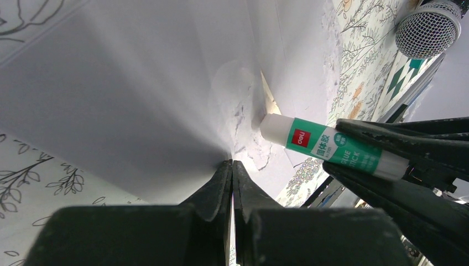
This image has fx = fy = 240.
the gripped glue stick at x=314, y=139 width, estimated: 16mm
